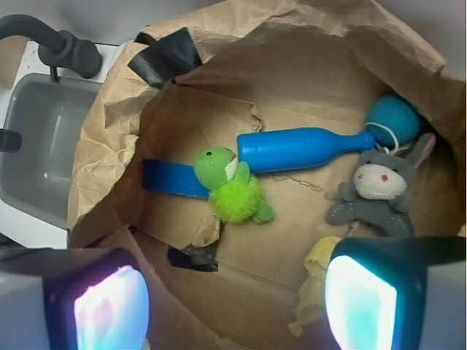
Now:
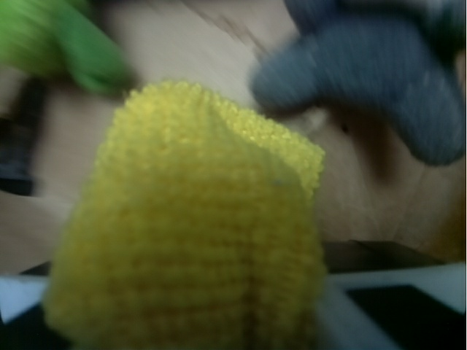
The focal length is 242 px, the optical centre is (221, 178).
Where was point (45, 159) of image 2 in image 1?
[225, 250]
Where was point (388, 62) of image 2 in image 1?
[379, 214]
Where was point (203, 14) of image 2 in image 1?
[297, 181]
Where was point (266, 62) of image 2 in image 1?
[333, 209]
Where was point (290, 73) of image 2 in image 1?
[343, 213]
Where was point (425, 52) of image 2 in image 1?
[391, 211]
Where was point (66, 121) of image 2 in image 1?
[235, 232]
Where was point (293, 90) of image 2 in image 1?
[345, 219]
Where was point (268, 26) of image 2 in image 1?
[327, 183]
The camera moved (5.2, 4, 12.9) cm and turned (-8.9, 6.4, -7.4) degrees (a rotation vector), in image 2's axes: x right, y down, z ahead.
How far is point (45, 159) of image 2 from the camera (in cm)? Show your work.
In image 1: (225, 250)
Lens distortion: too large to triangulate
Estimated depth ≈ 10.6 cm
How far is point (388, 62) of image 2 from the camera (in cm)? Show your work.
In image 1: (379, 214)
Lens distortion: too large to triangulate
Estimated depth ≈ 5.4 cm
